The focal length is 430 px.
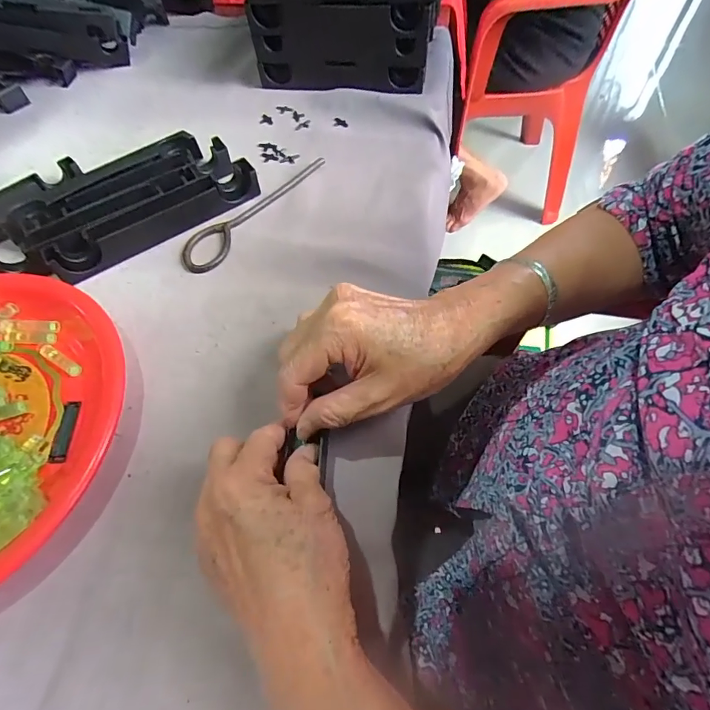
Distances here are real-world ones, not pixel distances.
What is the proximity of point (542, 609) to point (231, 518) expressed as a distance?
0.648 ft

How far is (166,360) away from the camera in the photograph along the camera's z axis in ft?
1.121

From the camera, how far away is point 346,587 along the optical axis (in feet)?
0.637

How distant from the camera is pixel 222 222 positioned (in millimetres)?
412

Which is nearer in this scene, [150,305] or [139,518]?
[139,518]

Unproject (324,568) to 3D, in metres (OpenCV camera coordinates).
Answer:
(-0.013, 0.094, 0.191)

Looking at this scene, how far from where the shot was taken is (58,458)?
30.2 cm

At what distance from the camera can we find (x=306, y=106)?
0.514 metres

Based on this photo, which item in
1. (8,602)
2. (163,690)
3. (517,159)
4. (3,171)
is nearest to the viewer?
(163,690)

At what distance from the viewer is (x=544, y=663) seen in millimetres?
263

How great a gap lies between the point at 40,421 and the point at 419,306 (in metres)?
0.282

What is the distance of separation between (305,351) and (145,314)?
0.200m

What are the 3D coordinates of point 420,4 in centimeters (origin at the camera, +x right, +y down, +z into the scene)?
(6.7, -35.7, 44.1)

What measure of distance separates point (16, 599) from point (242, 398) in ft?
0.582

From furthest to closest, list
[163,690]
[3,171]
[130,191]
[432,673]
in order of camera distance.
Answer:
1. [3,171]
2. [130,191]
3. [432,673]
4. [163,690]

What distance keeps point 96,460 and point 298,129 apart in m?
0.395

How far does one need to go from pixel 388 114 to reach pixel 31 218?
14.59 inches

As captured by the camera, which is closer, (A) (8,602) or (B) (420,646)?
(A) (8,602)

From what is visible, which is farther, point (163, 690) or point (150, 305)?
point (150, 305)

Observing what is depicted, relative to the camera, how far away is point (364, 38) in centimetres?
47.2

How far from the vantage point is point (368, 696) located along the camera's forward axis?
0.165 metres

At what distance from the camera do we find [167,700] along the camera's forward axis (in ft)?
0.765

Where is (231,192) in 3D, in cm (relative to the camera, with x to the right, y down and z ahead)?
(-11.9, -15.7, 41.9)
